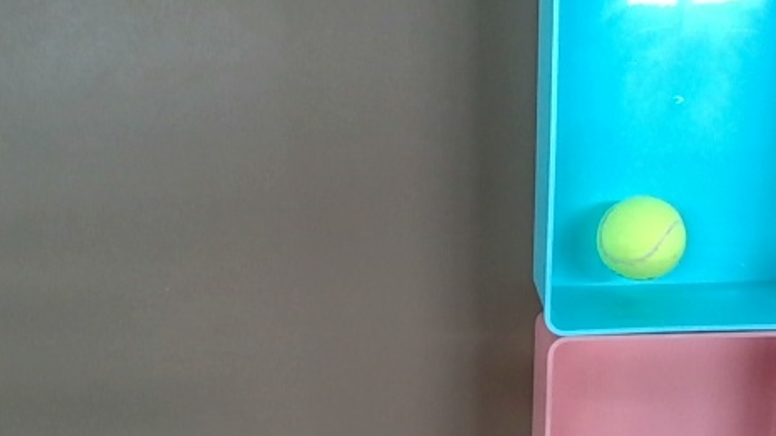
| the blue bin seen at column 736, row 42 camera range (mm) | 501 |
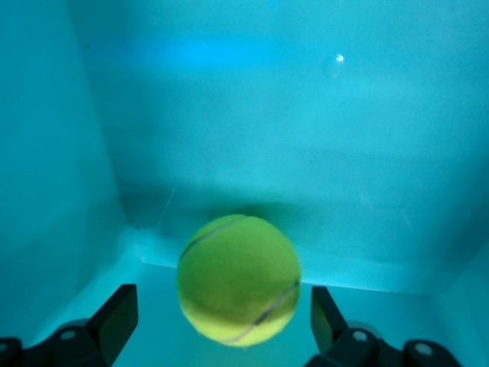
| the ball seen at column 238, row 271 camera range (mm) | 136 |
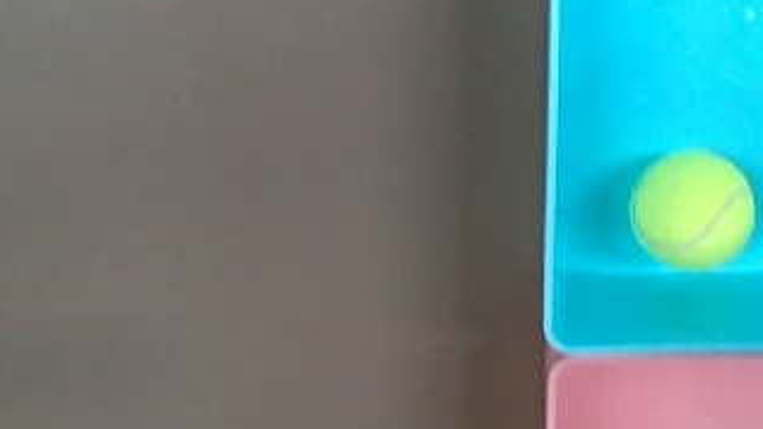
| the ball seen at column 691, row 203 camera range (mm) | 490 |
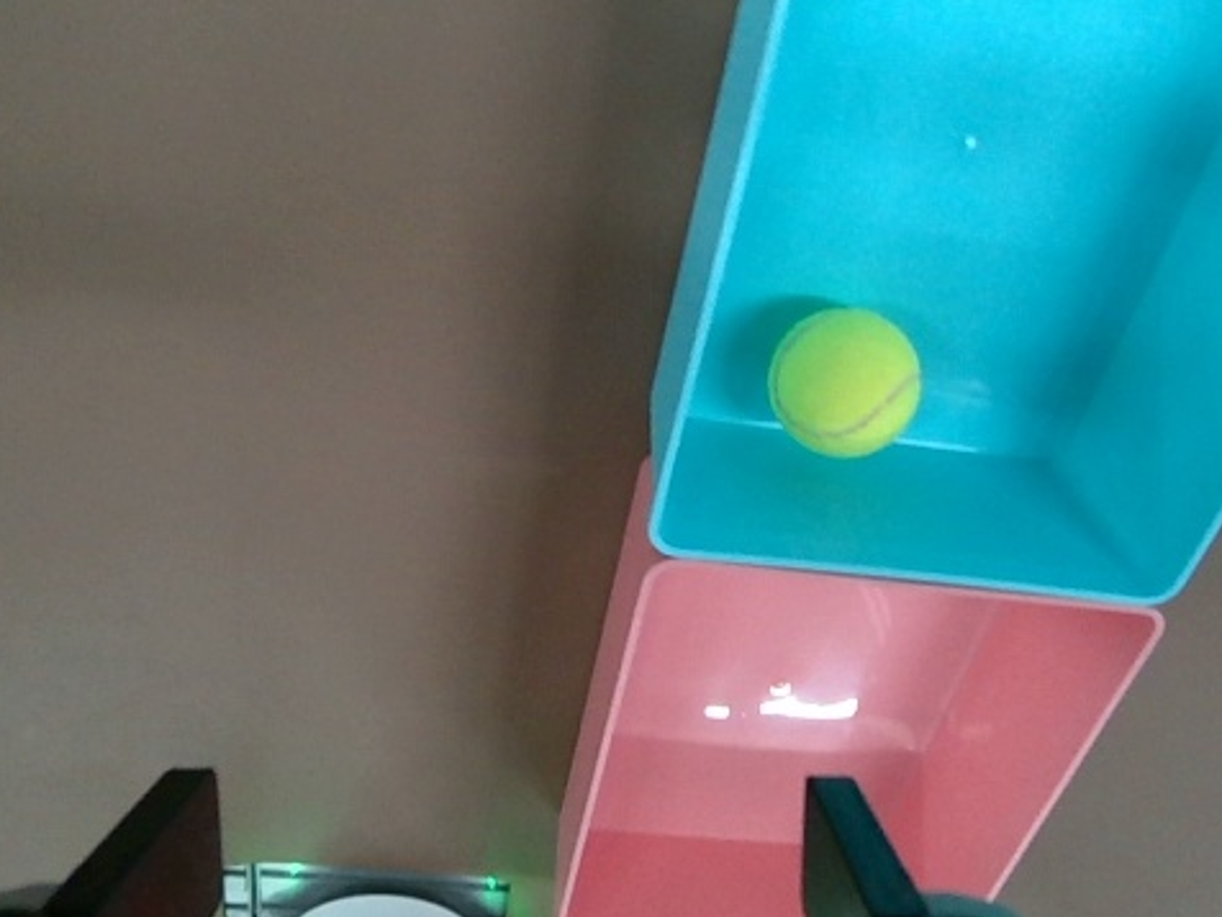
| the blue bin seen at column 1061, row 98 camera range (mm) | 418 |
